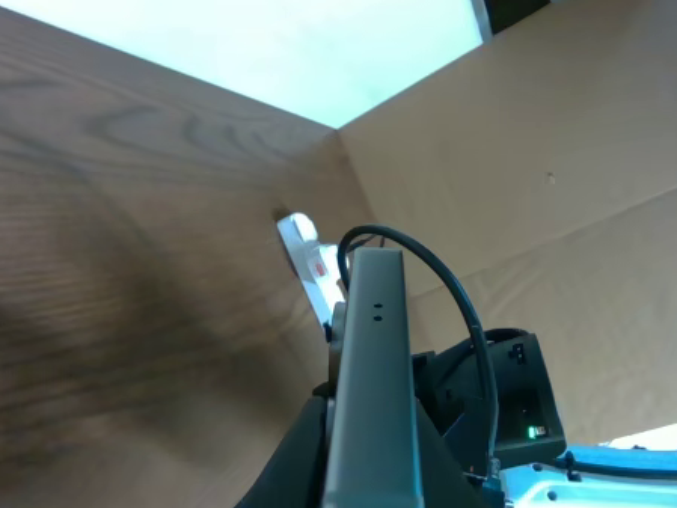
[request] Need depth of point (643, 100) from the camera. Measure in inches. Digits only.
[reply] 32.7
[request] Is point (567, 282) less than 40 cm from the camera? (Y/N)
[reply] N
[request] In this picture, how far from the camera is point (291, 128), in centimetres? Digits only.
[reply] 87.3
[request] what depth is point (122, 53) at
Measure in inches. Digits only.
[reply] 21.2
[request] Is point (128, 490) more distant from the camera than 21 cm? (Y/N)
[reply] Y
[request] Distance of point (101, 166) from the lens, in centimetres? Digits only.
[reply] 44.1
